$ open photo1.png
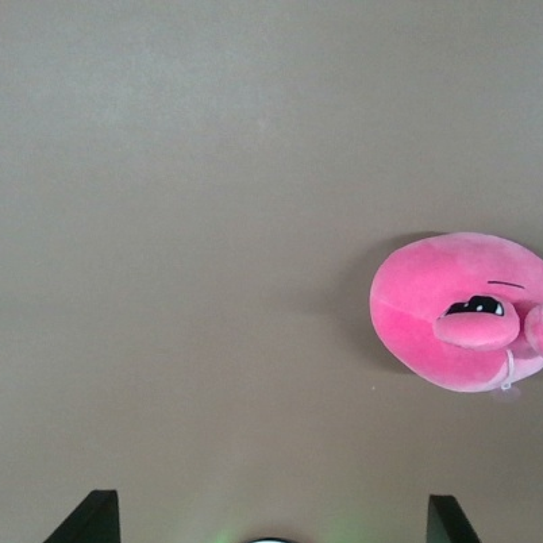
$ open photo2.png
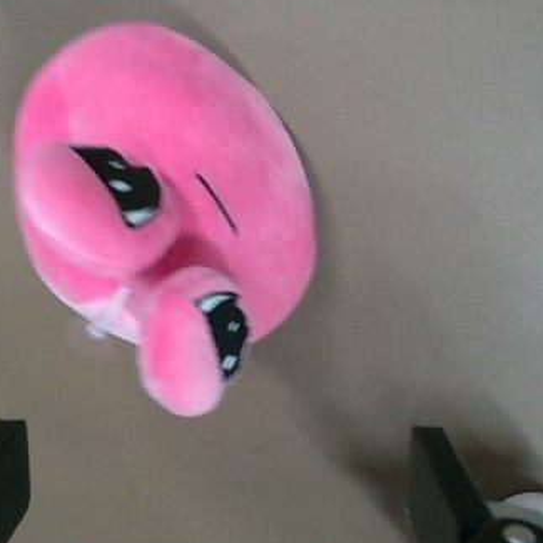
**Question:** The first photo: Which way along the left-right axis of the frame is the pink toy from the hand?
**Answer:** Right.

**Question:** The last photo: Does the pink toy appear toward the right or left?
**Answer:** Left.

